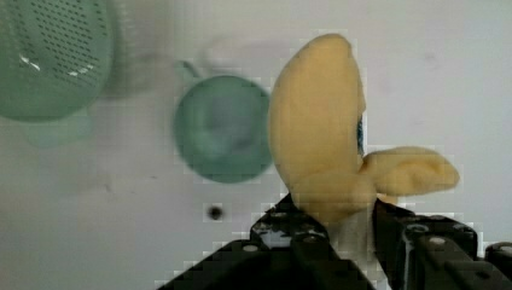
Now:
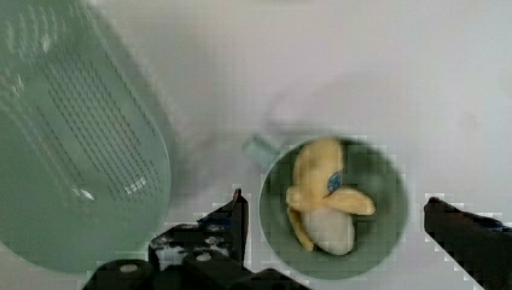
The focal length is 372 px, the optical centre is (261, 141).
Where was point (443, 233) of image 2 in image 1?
on the gripper
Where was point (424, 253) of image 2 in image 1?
out of view
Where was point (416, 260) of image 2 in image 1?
out of view
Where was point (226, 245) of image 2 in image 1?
on the gripper
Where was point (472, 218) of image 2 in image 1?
on the gripper
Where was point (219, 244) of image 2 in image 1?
on the gripper
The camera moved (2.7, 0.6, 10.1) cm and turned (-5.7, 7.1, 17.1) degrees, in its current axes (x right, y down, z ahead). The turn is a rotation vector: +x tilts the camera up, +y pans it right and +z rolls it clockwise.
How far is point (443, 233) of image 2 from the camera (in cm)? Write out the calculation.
Same point in image 1: it moves with the camera, so can't triangulate
Depth ≈ 14.9 cm
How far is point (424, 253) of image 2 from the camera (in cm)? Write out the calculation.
Same point in image 1: out of view, so can't triangulate
Depth ≈ 34.8 cm
